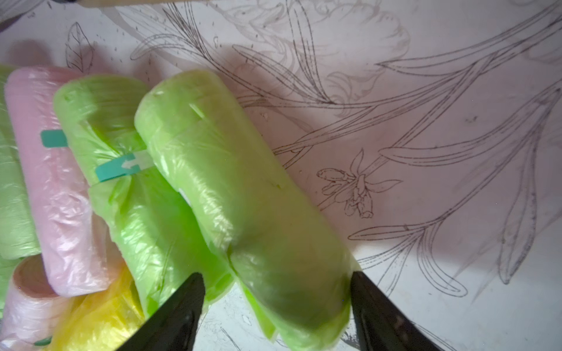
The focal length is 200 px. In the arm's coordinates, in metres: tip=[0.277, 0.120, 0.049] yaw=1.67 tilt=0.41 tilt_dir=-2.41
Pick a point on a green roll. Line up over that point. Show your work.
Green roll: at (278, 243)
Going straight down, the gripper lands at: (277, 284)
Offset right in the picture: about 0.001 m
Offset up in the picture: about 0.022 m
Picture right, in the arm's axes = (cos(yaw), sin(yaw)) = (cos(1.67), sin(1.67)) = (-0.099, 0.995)
Picture up, in the arm's axes = (-sin(yaw), cos(yaw)) = (-0.995, -0.099)
Move = offset right * picture right + offset up * picture up = 0.001 * (-0.099, 0.995) + 0.022 * (-0.995, -0.099) = (-0.022, -0.001) m
New position = tip + move = (0.277, 0.120) + (-0.022, -0.001) = (0.255, 0.119) m
Distance to move = sqrt((-0.022)^2 + (-0.001)^2) = 0.022 m
Lined up before moving (within 0.02 m)? 0.022 >= 0.02, so no
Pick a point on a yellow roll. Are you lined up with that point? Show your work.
Yellow roll: at (104, 317)
Going straight down, the gripper lands at: (277, 284)
Offset right in the picture: about -0.118 m
Offset up in the picture: about -0.045 m
Picture right, in the arm's axes = (cos(yaw), sin(yaw)) = (cos(1.67), sin(1.67)) = (-0.099, 0.995)
Picture up, in the arm's axes = (-sin(yaw), cos(yaw)) = (-0.995, -0.099)
Move = offset right * picture right + offset up * picture up = -0.118 * (-0.099, 0.995) + (-0.045) * (-0.995, -0.099) = (0.056, -0.113) m
New position = tip + move = (0.277, 0.120) + (0.056, -0.113) = (0.333, 0.007) m
Distance to move = sqrt(0.056^2 + (-0.113)^2) = 0.126 m
Lined up (within 0.02 m)? 0.126 >= 0.02, so no
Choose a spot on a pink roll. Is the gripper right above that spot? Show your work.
Pink roll: at (80, 254)
Going straight down, the gripper lands at: (277, 284)
Offset right in the picture: about -0.135 m
Offset up in the picture: about -0.006 m, ignoring height (the point only appears above the landing spot because of the viewpoint)
Picture right, in the arm's axes = (cos(yaw), sin(yaw)) = (cos(1.67), sin(1.67)) = (-0.099, 0.995)
Picture up, in the arm's axes = (-sin(yaw), cos(yaw)) = (-0.995, -0.099)
Move = offset right * picture right + offset up * picture up = -0.135 * (-0.099, 0.995) + (-0.006) * (-0.995, -0.099) = (0.019, -0.134) m
New position = tip + move = (0.277, 0.120) + (0.019, -0.134) = (0.296, -0.014) m
Distance to move = sqrt(0.019^2 + (-0.134)^2) = 0.135 m
Lined up (within 0.02 m)? 0.135 >= 0.02, so no
